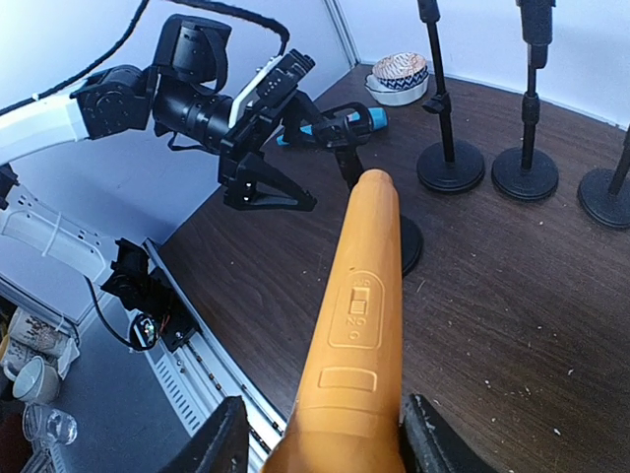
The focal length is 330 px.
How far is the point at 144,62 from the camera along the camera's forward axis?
532mm

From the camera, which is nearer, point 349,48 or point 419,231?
point 419,231

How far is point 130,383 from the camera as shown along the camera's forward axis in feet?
1.579

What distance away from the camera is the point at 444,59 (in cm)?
66.7

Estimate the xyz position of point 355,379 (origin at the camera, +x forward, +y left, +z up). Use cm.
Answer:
(9.2, -1.1, -4.3)

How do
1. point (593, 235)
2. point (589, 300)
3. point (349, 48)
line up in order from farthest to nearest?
point (349, 48)
point (593, 235)
point (589, 300)

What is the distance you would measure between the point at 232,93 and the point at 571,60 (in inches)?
27.90

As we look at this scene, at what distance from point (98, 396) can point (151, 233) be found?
38.3cm

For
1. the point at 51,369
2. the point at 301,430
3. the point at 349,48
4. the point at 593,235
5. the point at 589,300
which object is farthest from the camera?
the point at 349,48

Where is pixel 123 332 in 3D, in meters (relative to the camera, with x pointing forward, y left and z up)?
(0.560, 0.385, -0.194)

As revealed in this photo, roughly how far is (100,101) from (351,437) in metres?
0.343

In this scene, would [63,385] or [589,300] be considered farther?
[63,385]

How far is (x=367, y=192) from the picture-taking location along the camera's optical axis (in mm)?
192

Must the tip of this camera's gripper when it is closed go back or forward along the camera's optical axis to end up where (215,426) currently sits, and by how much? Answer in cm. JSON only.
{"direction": "back", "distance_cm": 1.9}

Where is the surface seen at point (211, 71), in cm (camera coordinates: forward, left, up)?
(28.9, 10.6, 15.8)

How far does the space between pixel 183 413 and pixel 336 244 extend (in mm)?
347

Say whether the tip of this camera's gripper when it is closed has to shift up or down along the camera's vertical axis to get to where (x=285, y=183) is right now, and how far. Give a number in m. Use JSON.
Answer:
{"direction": "up", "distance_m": 0.099}

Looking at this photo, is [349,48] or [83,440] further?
[349,48]

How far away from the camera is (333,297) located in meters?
0.129

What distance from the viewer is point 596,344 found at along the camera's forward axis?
281 mm

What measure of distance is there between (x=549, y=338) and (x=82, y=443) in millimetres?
777

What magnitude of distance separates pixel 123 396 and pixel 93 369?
0.133m

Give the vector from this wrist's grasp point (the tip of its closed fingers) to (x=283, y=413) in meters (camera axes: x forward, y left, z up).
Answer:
(0.287, 0.048, -0.172)

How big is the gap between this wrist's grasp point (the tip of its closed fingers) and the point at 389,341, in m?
0.033

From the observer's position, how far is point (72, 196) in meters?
0.547

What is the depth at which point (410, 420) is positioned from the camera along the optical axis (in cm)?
7.8

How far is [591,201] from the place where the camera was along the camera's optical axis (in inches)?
14.28
